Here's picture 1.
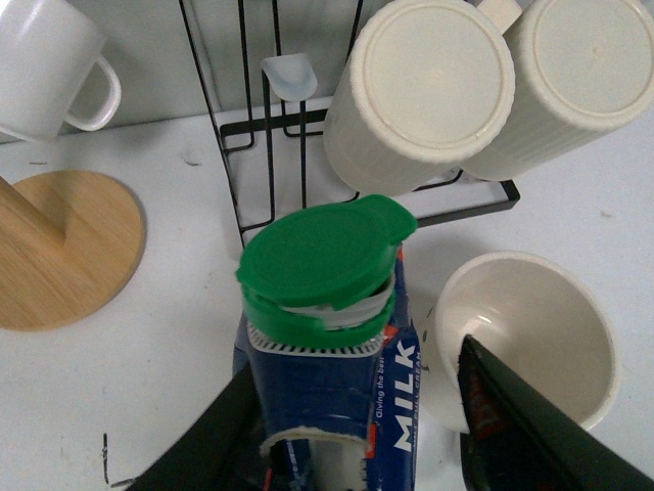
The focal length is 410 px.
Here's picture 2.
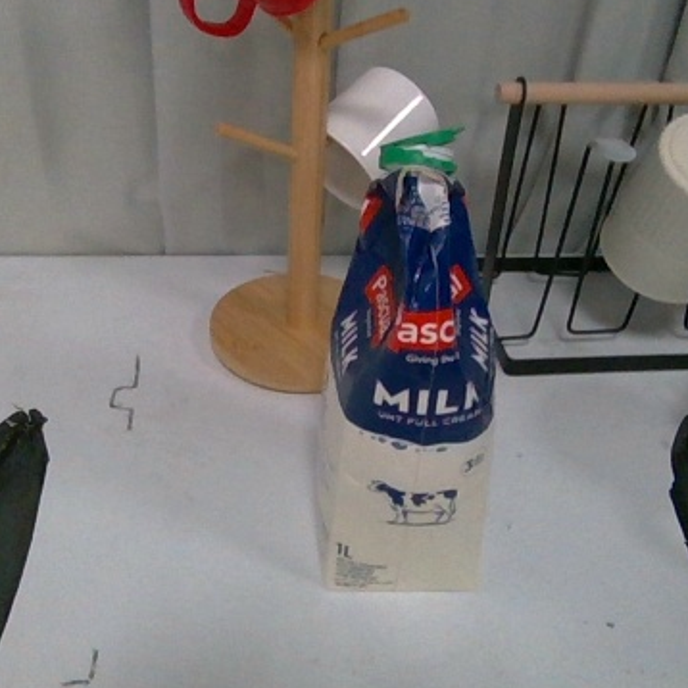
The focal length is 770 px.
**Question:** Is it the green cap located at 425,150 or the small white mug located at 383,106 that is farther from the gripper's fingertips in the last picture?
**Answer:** The small white mug

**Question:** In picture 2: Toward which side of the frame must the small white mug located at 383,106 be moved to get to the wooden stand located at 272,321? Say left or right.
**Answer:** Left

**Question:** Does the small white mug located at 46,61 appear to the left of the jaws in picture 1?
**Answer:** Yes

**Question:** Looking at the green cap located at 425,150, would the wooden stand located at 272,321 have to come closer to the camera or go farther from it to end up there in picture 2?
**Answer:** Closer

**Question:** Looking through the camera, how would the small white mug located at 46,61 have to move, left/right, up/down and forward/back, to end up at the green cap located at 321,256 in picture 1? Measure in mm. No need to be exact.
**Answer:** Right by 131 mm, down by 90 mm, back by 117 mm

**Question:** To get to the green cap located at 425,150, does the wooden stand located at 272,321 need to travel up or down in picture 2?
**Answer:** Up

